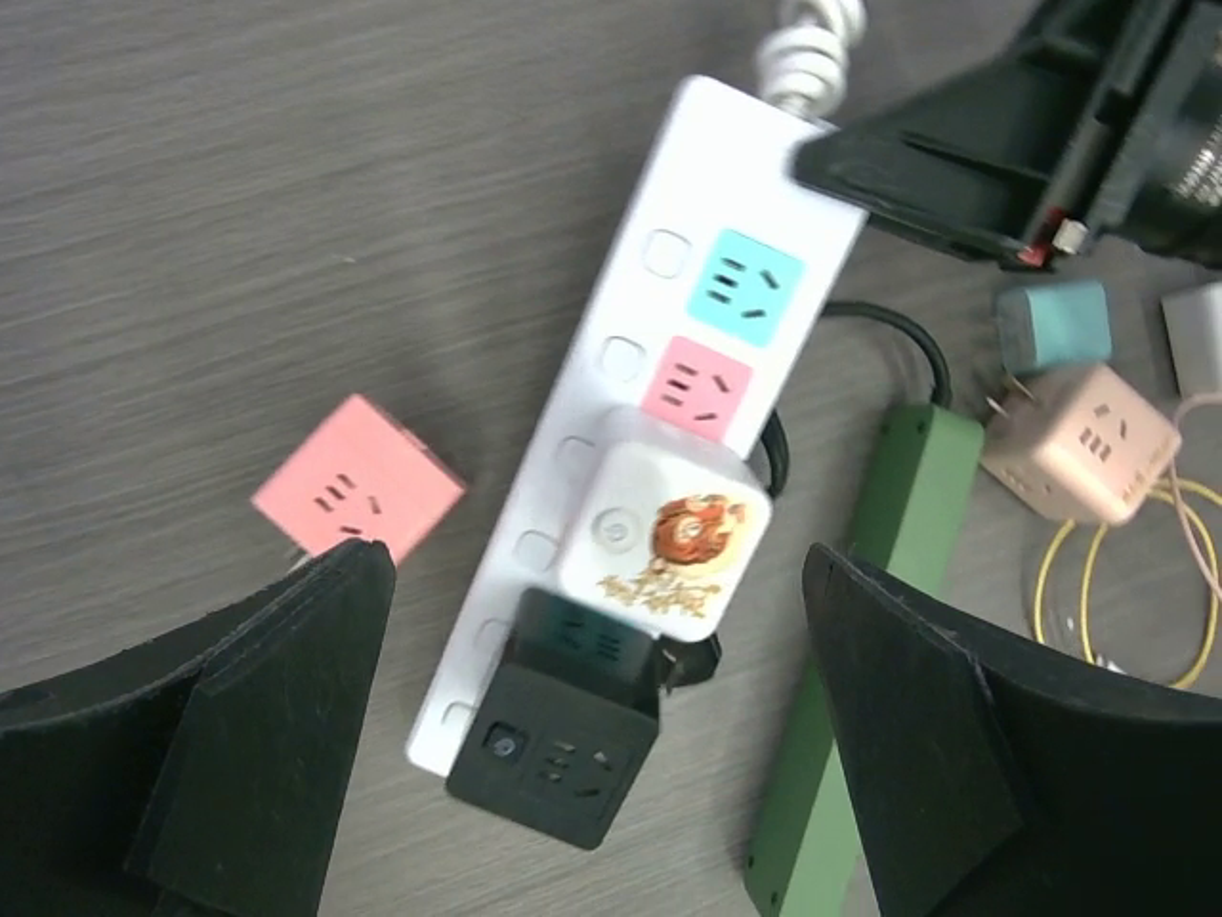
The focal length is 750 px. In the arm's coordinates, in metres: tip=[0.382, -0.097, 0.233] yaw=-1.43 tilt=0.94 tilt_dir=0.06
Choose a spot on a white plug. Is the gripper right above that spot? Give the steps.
White plug: at (665, 539)
Spot straight below the gripper: (568, 537)
Error right in the image ≈ 0.028 m
Error up in the image ≈ -0.001 m
Image right, in the arm's axes = (cos(yaw), sin(yaw)) = (cos(-1.43), sin(-1.43)) = (0.140, -0.990)
Image up, in the arm's axes = (-sin(yaw), cos(yaw)) = (0.990, 0.140)
Move = error right · image right + error up · image up = 0.028 · (0.140, -0.990) + (-0.001) · (0.990, 0.140) = (0.003, -0.028) m
Target = tip + move = (0.382, -0.097) + (0.003, -0.028) = (0.385, -0.125) m
Distance to move = √(0.003² + (-0.028)²) = 0.028 m
Lined up (within 0.02 m)? 0.028 ≥ 0.02, so no
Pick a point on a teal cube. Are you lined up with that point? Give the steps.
Teal cube: at (1053, 325)
Spot straight below the gripper: (568, 537)
Error right in the image ≈ 0.245 m
Error up in the image ≈ 0.099 m
Image right, in the arm's axes = (cos(yaw), sin(yaw)) = (cos(-1.43), sin(-1.43)) = (0.140, -0.990)
Image up, in the arm's axes = (-sin(yaw), cos(yaw)) = (0.990, 0.140)
Move = error right · image right + error up · image up = 0.245 · (0.140, -0.990) + 0.099 · (0.990, 0.140) = (0.132, -0.229) m
Target = tip + move = (0.382, -0.097) + (0.132, -0.229) = (0.514, -0.326) m
Distance to move = √(0.132² + (-0.229)²) = 0.264 m
Lined up (within 0.02 m)? 0.264 ≥ 0.02, so no
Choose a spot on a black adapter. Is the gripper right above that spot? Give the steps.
Black adapter: at (558, 725)
Spot straight below the gripper: (568, 537)
Error right in the image ≈ -0.003 m
Error up in the image ≈ -0.061 m
Image right, in the arm's axes = (cos(yaw), sin(yaw)) = (cos(-1.43), sin(-1.43)) = (0.140, -0.990)
Image up, in the arm's axes = (-sin(yaw), cos(yaw)) = (0.990, 0.140)
Move = error right · image right + error up · image up = -0.003 · (0.140, -0.990) + (-0.061) · (0.990, 0.140) = (-0.061, -0.006) m
Target = tip + move = (0.382, -0.097) + (-0.061, -0.006) = (0.321, -0.103) m
Distance to move = √((-0.061)² + (-0.006)²) = 0.061 m
Lined up (within 0.02 m)? 0.061 ≥ 0.02, so no
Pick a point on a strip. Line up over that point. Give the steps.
Strip: at (659, 325)
Spot straight below the gripper: (568, 537)
Error right in the image ≈ 0.034 m
Error up in the image ≈ 0.074 m
Image right, in the arm's axes = (cos(yaw), sin(yaw)) = (cos(-1.43), sin(-1.43)) = (0.140, -0.990)
Image up, in the arm's axes = (-sin(yaw), cos(yaw)) = (0.990, 0.140)
Move = error right · image right + error up · image up = 0.034 · (0.140, -0.990) + 0.074 · (0.990, 0.140) = (0.078, -0.023) m
Target = tip + move = (0.382, -0.097) + (0.078, -0.023) = (0.460, -0.120) m
Distance to move = √(0.078² + (-0.023)²) = 0.081 m
Already lined up (within 0.02 m)? 0.081 ≥ 0.02, so no
